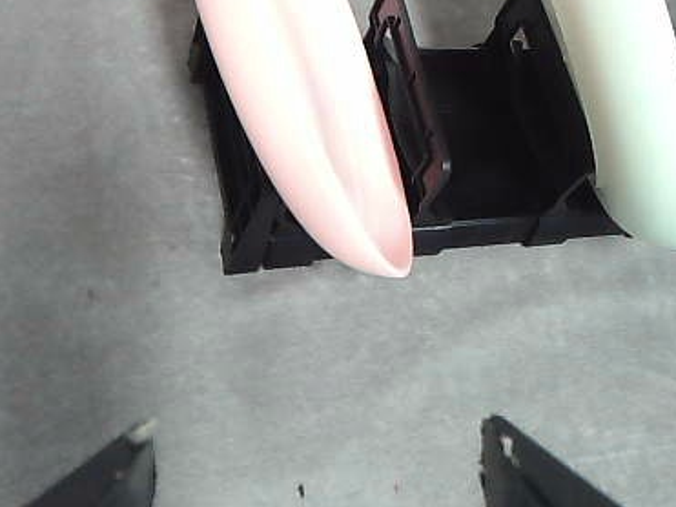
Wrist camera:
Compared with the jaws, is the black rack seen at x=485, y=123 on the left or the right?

Right.

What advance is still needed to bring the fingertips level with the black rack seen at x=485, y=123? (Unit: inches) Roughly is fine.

Roughly 13 in.

